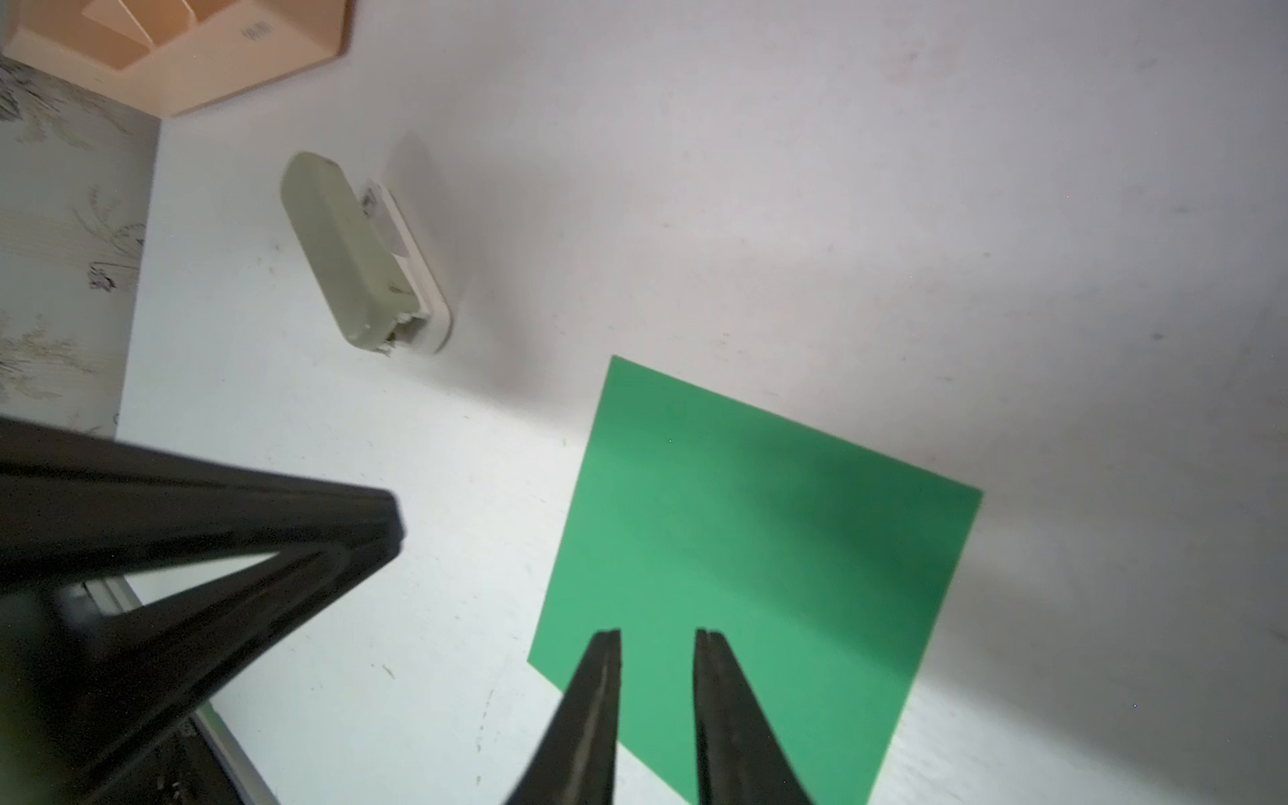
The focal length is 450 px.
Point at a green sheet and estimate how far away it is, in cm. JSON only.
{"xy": [744, 526], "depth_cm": 13.9}
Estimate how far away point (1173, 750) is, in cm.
9.3
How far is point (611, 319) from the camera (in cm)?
16.7
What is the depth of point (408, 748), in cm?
21.1
